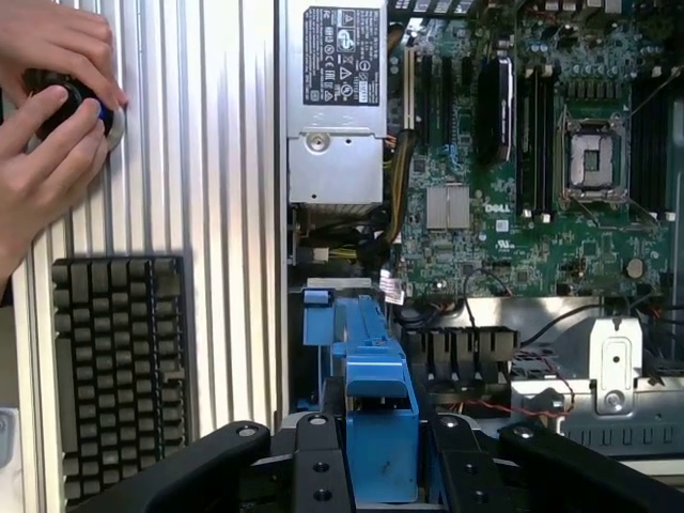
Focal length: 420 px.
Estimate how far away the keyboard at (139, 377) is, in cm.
40.0
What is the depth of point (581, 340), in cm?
37.4
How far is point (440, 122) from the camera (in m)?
0.432
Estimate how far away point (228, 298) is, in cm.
45.1
